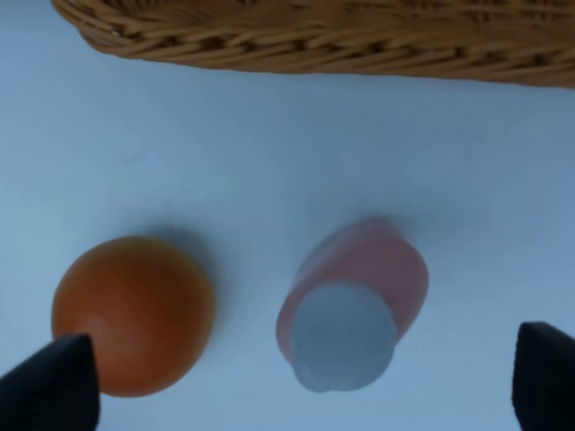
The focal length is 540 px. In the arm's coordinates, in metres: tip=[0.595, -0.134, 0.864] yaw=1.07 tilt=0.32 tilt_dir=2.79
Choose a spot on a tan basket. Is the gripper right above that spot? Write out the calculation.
Tan basket: pixel (506, 40)
Going straight down, the gripper lands at: (309, 265)
Gap right in the image ≈ 0.068 m
Gap up in the image ≈ 0.088 m
Image right, in the arm's axes = (cos(yaw), sin(yaw)) = (cos(1.07), sin(1.07)) = (0.480, 0.877)
Image up, in the arm's axes = (-sin(yaw), cos(yaw)) = (-0.877, 0.480)
Move = gap right × image right + gap up × image up = 0.068 × (0.480, 0.877) + 0.088 × (-0.877, 0.480) = (-0.045, 0.102) m
New position = tip + move = (0.595, -0.134) + (-0.045, 0.102) = (0.550, -0.032) m
Length of the move = √((-0.045)² + 0.102²) = 0.111 m
Lined up (within 0.02 m)? 0.111 ≥ 0.02, so no
